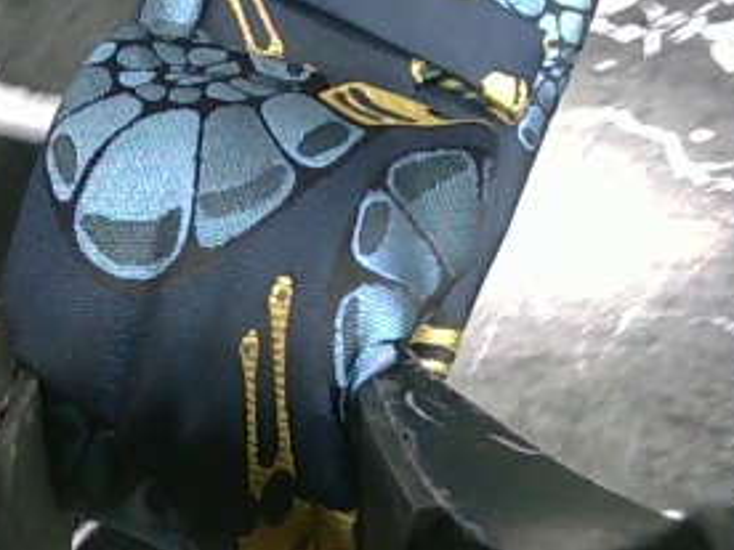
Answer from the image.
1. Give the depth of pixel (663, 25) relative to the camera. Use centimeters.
16.9 centimeters
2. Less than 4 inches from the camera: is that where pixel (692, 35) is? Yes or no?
No
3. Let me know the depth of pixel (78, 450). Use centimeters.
8.6 centimeters
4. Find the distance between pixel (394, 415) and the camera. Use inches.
3.9 inches
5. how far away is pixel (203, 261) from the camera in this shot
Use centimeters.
10.1 centimeters
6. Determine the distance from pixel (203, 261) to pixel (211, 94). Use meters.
0.022 meters
